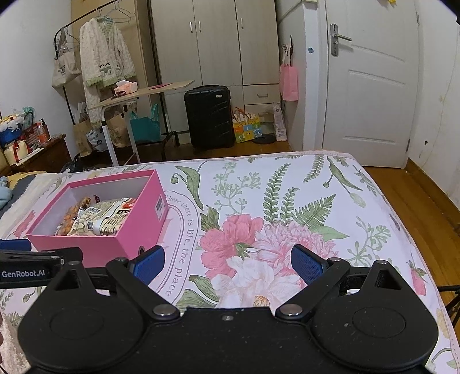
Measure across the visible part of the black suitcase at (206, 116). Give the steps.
Physical size ≈ 36.3 cm
Opposite edges: (187, 119), (232, 114)
Apparent size = √((232 - 187)² + (119 - 114)²) = 45 px
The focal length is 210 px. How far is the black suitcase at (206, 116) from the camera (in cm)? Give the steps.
Depth = focal length × physical size / apparent size = 210 × 36.3 / 45 = 169.4 cm
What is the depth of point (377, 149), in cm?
131.7
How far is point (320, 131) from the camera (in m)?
1.313
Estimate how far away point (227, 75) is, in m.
1.626
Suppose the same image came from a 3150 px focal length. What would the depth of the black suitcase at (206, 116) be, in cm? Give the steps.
Depth = focal length × physical size / apparent size = 3150 × 36.3 / 45 = 2541.0 cm
